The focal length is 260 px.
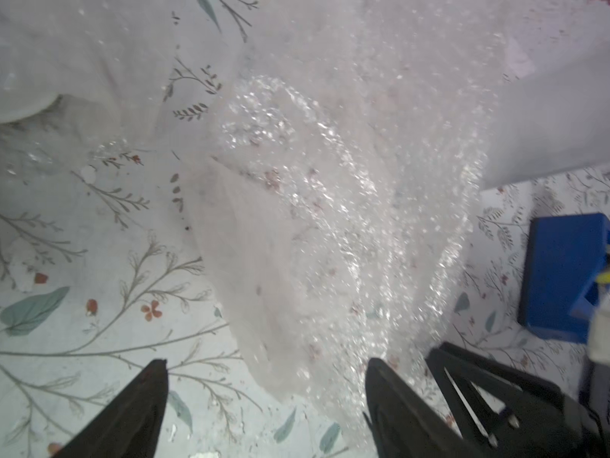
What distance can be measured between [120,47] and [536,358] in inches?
21.47

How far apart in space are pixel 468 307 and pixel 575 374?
25.4 cm

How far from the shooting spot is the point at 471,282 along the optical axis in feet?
1.047

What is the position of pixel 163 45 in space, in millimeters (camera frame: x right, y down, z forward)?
(-100, -121, 169)

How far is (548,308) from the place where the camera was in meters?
0.363

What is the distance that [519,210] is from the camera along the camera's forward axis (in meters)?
0.384

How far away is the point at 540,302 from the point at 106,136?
1.647 feet

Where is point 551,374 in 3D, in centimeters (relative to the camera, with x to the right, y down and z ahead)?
(32.5, 18.2, 38.4)

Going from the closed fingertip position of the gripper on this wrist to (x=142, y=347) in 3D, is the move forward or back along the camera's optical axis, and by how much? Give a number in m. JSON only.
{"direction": "forward", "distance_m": 0.055}

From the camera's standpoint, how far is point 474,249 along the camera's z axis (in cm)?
32.7

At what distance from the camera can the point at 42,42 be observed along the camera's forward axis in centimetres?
13.4

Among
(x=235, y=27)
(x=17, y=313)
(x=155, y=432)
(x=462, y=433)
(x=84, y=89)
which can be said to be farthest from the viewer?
(x=462, y=433)

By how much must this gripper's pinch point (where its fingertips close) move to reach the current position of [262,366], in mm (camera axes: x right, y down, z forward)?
(-21, 46, 93)

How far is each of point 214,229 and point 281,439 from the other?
15.5 centimetres

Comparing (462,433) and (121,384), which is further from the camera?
(462,433)

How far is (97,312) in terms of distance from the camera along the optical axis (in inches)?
5.48

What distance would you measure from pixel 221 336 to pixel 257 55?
20.6cm

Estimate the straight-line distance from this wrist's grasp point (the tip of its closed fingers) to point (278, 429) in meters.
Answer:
0.132

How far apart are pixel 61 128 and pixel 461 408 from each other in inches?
13.51

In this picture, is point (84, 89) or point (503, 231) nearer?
point (84, 89)

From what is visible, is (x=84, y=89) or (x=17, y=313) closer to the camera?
(x=17, y=313)

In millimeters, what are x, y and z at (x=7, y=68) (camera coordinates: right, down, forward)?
(-169, -86, 125)

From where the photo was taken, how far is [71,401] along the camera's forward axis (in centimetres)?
13.0

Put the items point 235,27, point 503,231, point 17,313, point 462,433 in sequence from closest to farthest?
point 17,313 < point 235,27 < point 462,433 < point 503,231

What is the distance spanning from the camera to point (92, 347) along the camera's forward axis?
0.137 metres

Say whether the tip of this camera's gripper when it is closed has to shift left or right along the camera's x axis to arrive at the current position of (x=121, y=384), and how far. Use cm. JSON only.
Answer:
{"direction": "left", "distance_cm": 9.9}

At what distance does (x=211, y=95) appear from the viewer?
18.4cm
